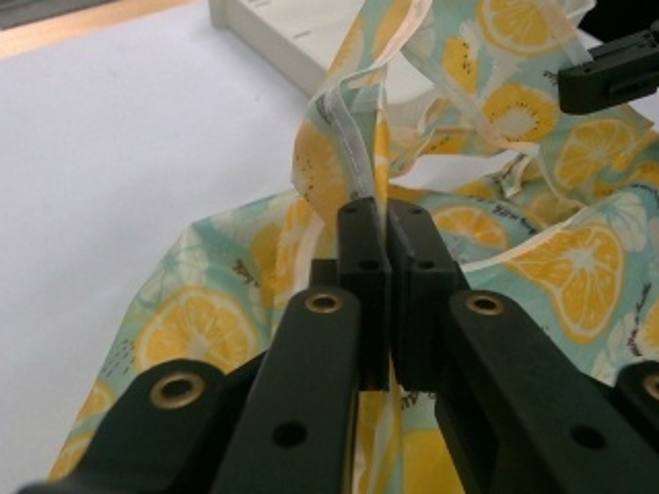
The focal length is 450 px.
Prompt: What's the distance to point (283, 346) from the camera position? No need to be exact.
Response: 3in.

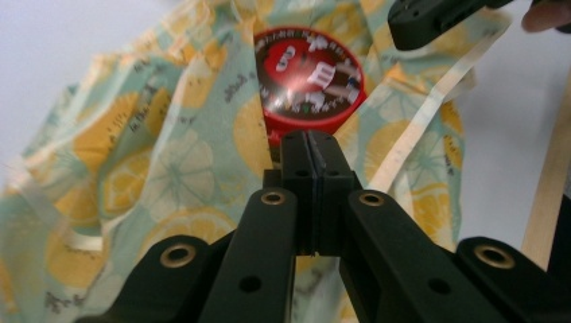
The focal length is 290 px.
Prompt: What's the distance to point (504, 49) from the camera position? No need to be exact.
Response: 12in.

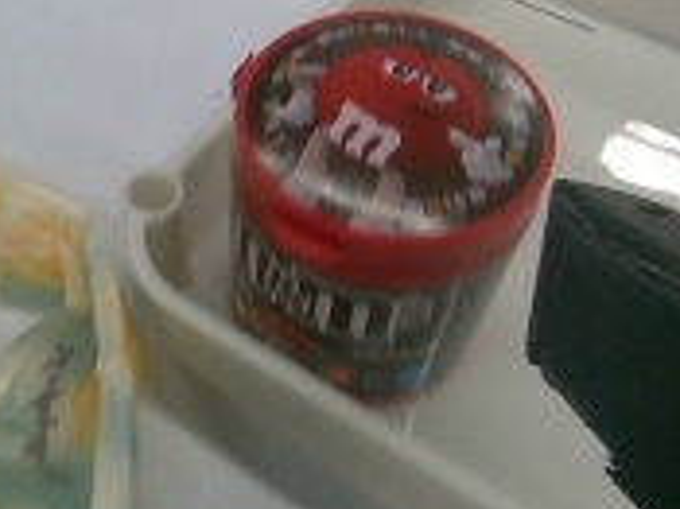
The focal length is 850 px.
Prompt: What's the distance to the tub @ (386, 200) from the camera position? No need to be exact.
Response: 6in.

